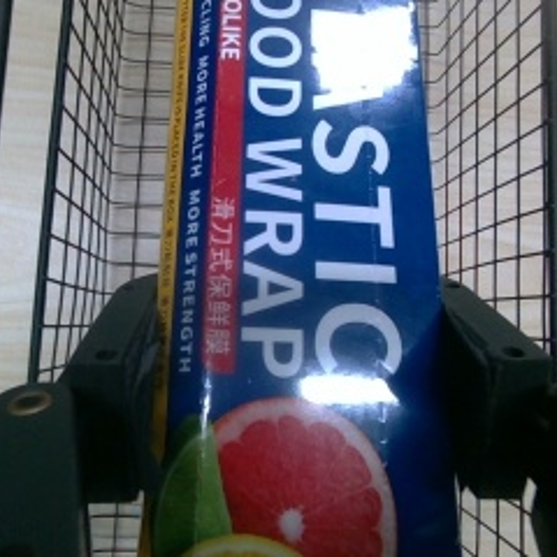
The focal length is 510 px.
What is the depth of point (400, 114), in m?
0.093
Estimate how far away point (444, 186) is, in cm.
22.9
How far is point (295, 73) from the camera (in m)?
0.093
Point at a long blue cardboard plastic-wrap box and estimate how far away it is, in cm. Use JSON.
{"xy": [302, 435], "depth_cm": 7.7}
